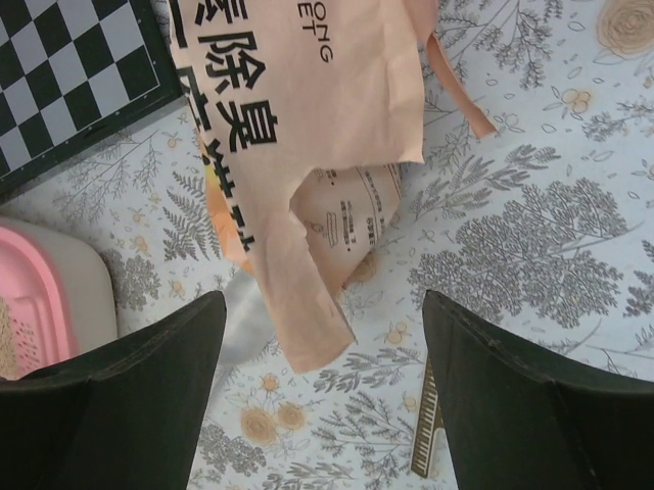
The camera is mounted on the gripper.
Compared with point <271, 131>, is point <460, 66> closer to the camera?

Nope

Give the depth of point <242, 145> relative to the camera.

0.177 meters

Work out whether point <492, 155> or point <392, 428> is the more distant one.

Point <392, 428>

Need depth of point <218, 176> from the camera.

0.181 meters

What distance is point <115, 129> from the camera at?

0.367 meters

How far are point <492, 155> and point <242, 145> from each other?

0.188 meters

